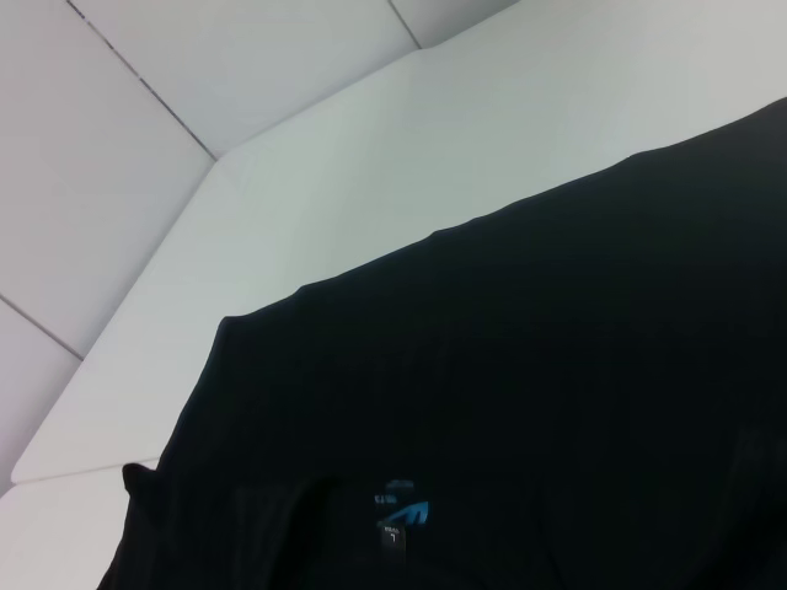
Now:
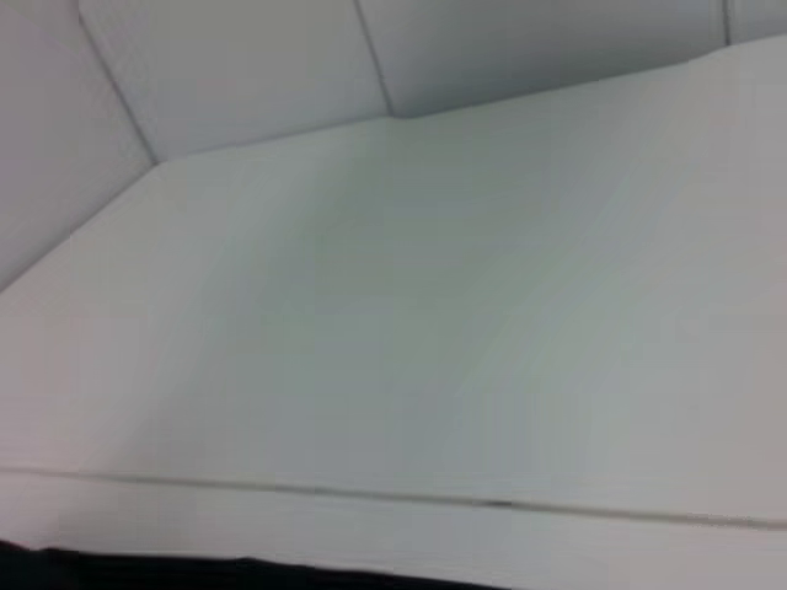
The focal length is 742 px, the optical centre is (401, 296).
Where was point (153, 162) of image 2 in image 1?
[213, 160]
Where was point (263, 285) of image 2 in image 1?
[339, 242]
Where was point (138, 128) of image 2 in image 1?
[192, 130]
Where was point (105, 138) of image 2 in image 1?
[166, 148]
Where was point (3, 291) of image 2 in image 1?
[120, 310]
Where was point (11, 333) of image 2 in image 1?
[137, 343]
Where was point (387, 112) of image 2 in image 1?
[415, 45]
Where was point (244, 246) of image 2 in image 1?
[313, 211]
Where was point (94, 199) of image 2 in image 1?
[173, 207]
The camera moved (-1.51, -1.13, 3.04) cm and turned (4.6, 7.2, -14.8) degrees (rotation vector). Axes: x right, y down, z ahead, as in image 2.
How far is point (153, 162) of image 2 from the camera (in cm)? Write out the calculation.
Same point in image 1: (213, 160)
Lens distortion: small
Corrected for the turn = (213, 160) rotated by (-4.6, -7.2, 14.8) degrees = (150, 160)
Disparity in x = 150 - 153 = -3 px, too small to triangulate
Depth: about 111.6 cm
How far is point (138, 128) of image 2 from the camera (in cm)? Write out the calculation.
Same point in image 1: (192, 130)
Lens distortion: small
Corrected for the turn = (192, 130) rotated by (-4.6, -7.2, 14.8) degrees = (137, 125)
Disparity in y = 125 - 128 = -3 px, too small to triangulate
Depth: about 108.7 cm
